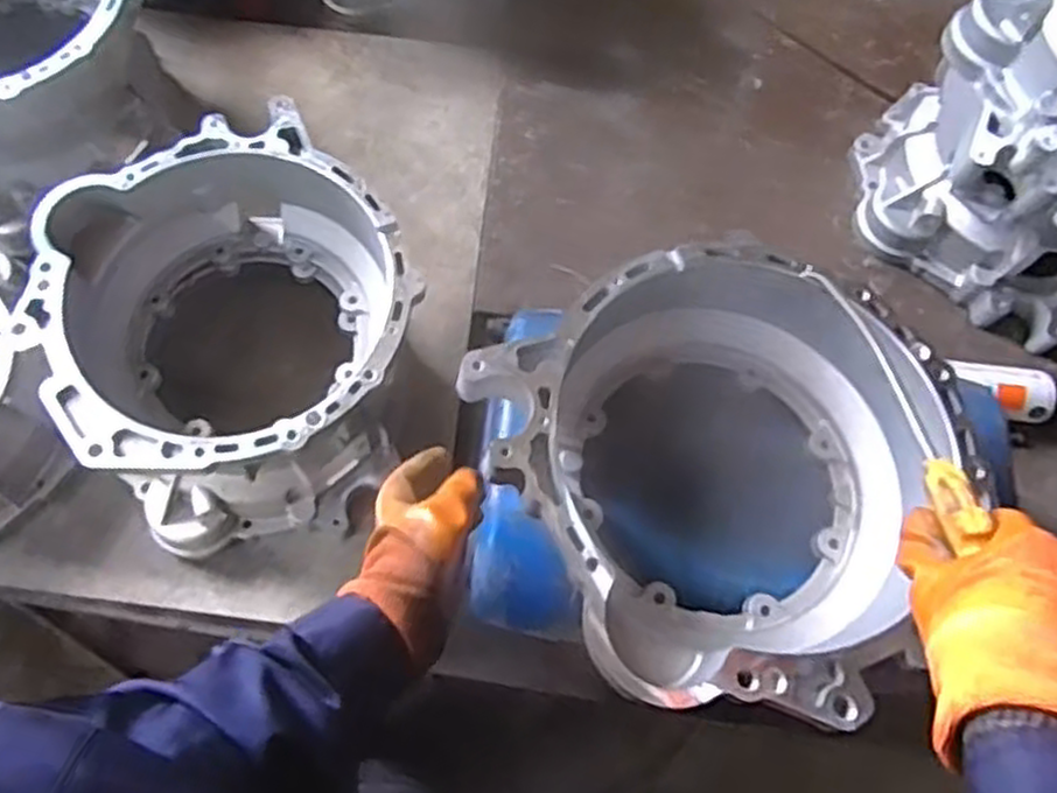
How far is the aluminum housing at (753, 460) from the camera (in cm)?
66.3
